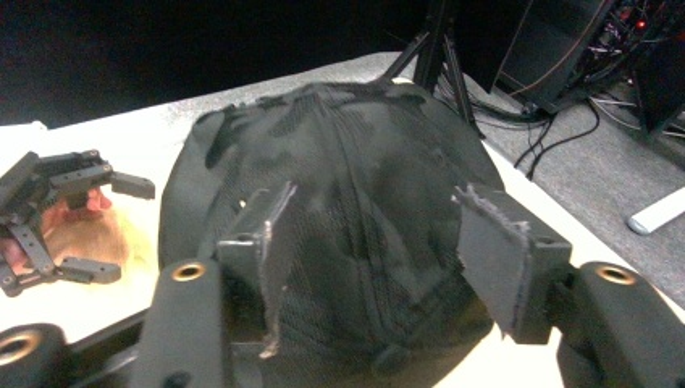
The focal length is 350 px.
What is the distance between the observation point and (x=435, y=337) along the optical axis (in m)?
0.139

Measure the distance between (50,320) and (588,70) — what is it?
1.862 m

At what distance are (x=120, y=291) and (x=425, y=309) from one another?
33.5cm

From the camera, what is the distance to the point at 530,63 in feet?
4.597

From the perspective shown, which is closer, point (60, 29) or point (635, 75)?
point (60, 29)

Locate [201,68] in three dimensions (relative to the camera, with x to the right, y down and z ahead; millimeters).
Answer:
(-440, -391, 1094)

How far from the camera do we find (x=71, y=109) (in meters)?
0.991

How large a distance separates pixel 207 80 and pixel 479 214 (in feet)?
3.947

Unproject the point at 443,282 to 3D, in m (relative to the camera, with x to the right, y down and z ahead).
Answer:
(0.040, 0.035, 0.137)

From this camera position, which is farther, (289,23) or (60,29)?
(289,23)

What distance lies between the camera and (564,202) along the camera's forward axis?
1.257m

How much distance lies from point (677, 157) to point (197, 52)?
1875 mm

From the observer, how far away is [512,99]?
62.83 inches

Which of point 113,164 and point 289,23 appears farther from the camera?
point 289,23

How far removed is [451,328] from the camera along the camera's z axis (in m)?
0.142

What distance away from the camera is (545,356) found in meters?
0.330

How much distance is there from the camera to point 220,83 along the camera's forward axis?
116.1 cm
